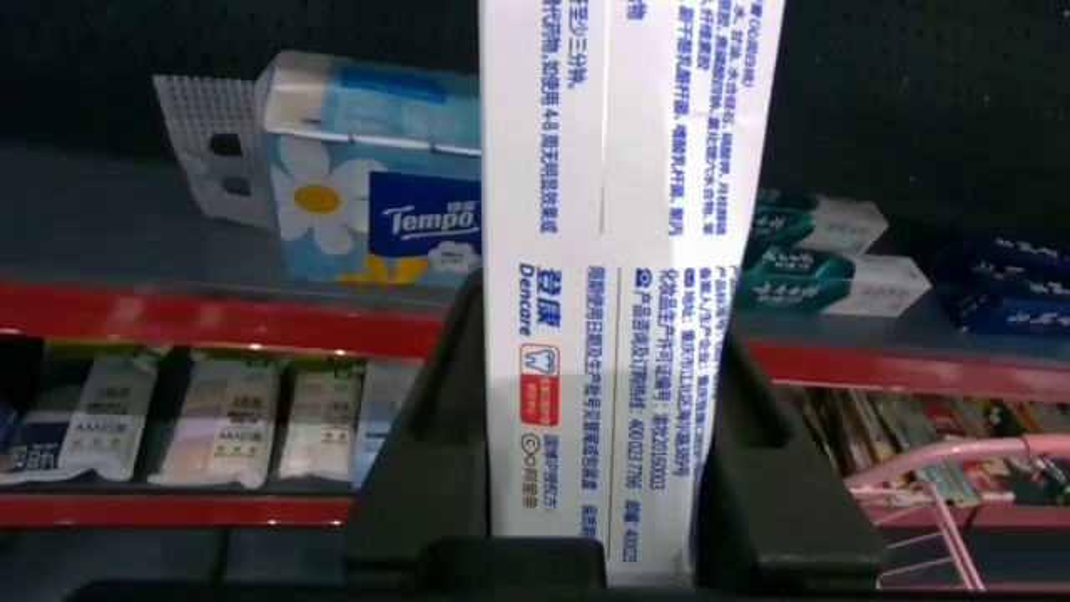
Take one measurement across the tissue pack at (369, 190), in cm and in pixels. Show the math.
Physical span ~ 16.0 cm
Opposite edges: (369, 62), (369, 281)
Apparent span = 281 - 62 = 219 px
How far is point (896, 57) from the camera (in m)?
0.639
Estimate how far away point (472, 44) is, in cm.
58.7
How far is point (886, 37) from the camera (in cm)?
62.1
